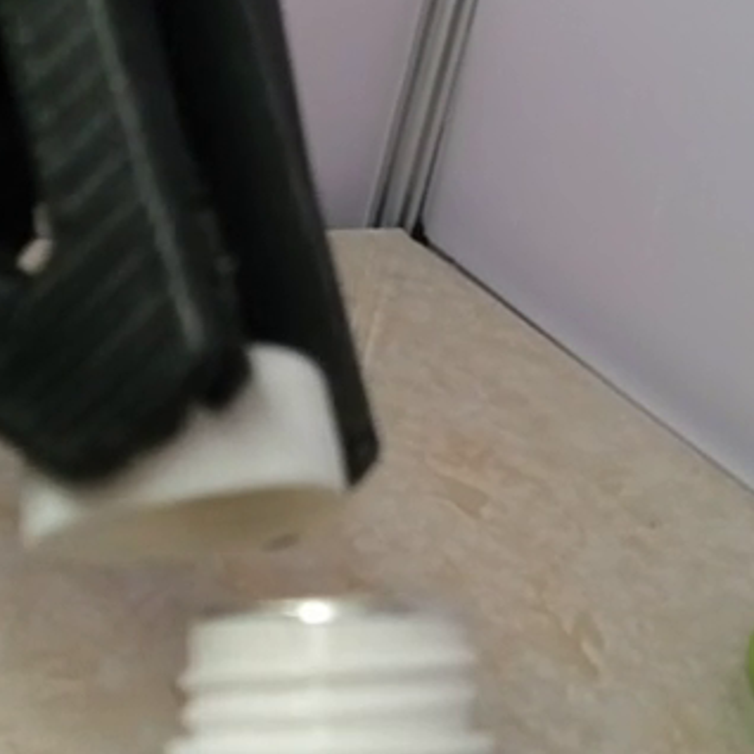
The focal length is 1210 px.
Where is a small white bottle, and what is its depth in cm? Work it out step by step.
Position in the image: (323, 700)
Opposite edges: (188, 699), (473, 699)
Span in the image = 473 - 188 = 285 px
Real span ≈ 2.0 cm
Distance = focal length × real span / span in the image = 1210 × 2.0 / 285 = 8.5 cm
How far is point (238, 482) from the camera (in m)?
0.08
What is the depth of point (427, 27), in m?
0.99
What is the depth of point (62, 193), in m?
0.09
